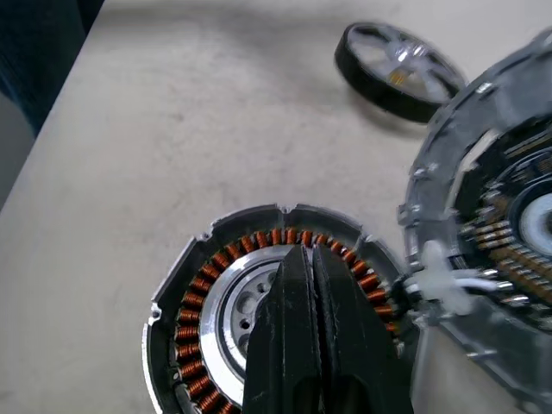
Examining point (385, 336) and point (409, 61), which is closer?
point (385, 336)

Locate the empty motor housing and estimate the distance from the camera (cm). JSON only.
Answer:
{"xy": [216, 285], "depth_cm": 12.8}

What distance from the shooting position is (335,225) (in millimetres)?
143

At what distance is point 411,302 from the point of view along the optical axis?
0.117 meters

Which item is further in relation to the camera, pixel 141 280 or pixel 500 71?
pixel 141 280

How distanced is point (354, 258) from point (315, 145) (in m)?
0.092

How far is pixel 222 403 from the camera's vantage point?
0.354 ft

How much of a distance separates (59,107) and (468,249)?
250 millimetres

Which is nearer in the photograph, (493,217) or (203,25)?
(493,217)

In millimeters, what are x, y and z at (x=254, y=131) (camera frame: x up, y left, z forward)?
(47, 10, 215)

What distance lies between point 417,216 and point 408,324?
0.124 feet

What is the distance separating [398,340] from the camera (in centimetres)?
11.8

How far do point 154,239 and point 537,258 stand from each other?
0.150 metres

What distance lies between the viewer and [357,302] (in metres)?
0.073

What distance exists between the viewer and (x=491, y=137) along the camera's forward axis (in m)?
0.106

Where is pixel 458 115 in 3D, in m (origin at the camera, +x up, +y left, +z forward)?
(0.029, -0.059, 0.107)

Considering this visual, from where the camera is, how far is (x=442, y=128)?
0.111m

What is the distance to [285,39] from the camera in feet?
0.937
